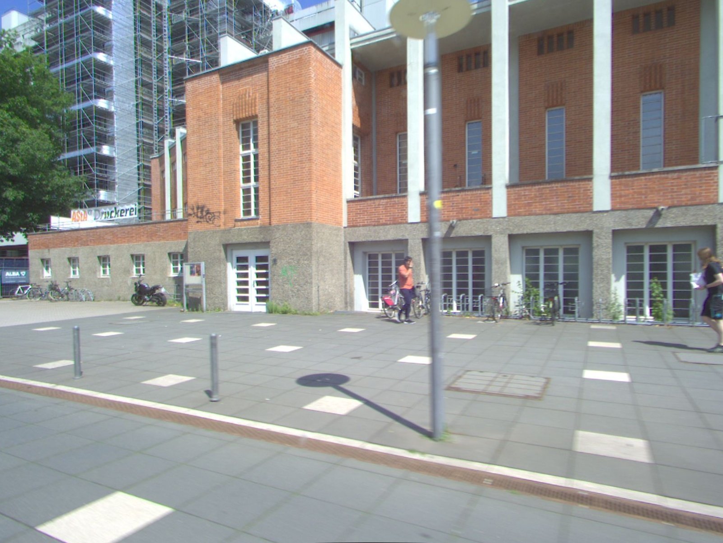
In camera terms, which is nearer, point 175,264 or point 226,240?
point 226,240

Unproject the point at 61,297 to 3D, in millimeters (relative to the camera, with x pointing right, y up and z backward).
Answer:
(-16907, -1378, -25260)

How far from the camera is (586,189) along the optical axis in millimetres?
13094

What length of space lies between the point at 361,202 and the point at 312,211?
227 centimetres

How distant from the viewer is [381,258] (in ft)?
56.6

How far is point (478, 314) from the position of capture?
15.5 meters

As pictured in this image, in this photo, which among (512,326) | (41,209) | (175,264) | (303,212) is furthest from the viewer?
(41,209)

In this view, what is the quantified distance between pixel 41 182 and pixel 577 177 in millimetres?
34878

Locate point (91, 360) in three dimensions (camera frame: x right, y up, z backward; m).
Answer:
(-5.04, -1.60, -8.34)

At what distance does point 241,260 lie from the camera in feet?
56.8

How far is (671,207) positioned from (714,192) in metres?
0.98

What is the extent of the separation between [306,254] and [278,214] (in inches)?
73.4

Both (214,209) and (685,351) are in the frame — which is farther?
(214,209)

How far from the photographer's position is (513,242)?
1456cm

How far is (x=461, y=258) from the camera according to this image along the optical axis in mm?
15777

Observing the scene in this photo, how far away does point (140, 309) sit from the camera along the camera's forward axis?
1893cm

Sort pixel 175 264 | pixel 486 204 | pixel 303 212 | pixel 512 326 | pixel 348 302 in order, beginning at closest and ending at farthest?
pixel 512 326 → pixel 486 204 → pixel 303 212 → pixel 348 302 → pixel 175 264

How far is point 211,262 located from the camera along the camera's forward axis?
17511 mm

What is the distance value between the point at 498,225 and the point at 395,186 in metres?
5.80

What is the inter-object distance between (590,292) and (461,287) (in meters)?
4.12

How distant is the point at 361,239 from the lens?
658 inches

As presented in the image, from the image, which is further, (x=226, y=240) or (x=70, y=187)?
(x=70, y=187)

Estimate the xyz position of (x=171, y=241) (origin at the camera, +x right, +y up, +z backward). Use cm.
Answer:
(-973, 146, -2298)
